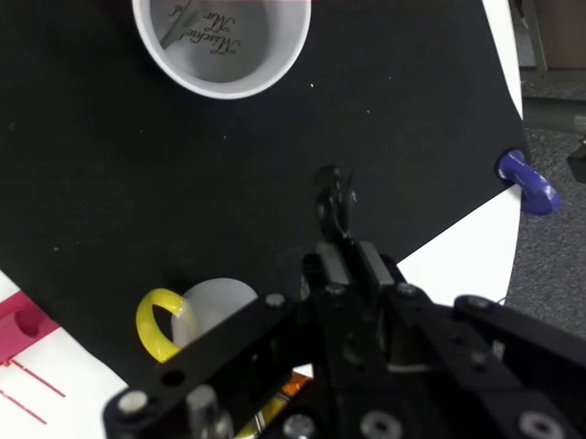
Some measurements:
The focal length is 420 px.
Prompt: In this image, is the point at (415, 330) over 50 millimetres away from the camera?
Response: Yep

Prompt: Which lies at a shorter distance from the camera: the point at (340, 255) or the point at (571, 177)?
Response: The point at (340, 255)

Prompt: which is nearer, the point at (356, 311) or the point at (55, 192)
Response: The point at (356, 311)

